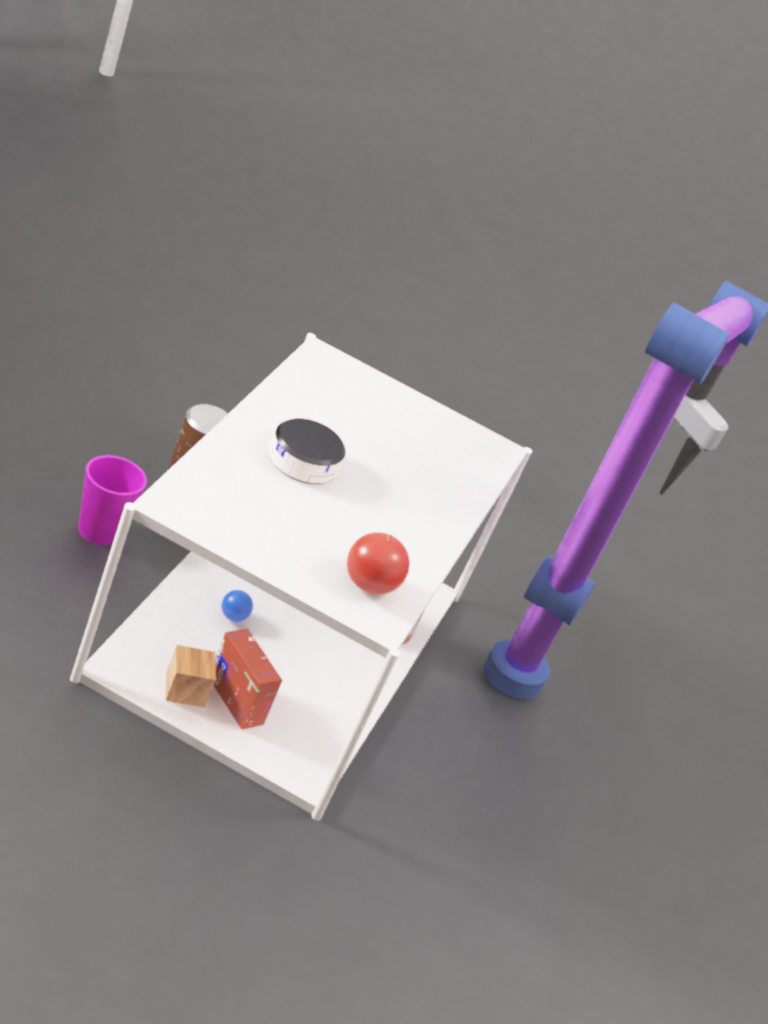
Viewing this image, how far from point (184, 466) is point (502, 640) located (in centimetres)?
54.5

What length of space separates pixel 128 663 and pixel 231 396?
63.2cm

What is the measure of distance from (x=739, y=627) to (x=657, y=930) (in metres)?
0.650

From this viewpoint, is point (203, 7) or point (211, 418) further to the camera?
point (203, 7)

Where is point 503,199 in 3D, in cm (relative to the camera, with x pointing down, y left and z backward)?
(-64.0, -24.5, -326.5)

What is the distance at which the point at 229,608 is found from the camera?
1939 mm

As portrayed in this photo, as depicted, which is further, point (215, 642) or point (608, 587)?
point (608, 587)

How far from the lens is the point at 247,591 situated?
6.614ft

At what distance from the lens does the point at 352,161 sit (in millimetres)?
3157

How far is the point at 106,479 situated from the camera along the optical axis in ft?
6.618

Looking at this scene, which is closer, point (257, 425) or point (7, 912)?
point (7, 912)

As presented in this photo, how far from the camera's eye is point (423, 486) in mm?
1881

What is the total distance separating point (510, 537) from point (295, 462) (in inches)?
24.52

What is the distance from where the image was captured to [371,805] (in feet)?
5.975

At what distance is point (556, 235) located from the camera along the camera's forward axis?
321.6 centimetres

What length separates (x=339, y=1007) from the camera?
1.592m

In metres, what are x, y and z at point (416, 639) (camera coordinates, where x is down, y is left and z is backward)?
(0.164, -0.042, -2.056)
